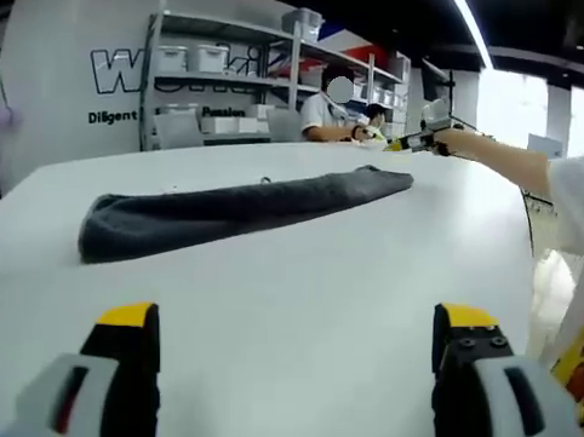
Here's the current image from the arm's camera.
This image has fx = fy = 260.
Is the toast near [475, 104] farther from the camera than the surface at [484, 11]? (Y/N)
I don't see the toast anywhere in the frame.
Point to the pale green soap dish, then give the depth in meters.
No pale green soap dish in view, so I can't say.
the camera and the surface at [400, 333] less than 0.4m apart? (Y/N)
Y.
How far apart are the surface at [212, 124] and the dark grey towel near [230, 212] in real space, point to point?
That's roughly 2.22m.
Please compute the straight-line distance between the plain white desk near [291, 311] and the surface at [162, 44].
The distance is about 2.88m.
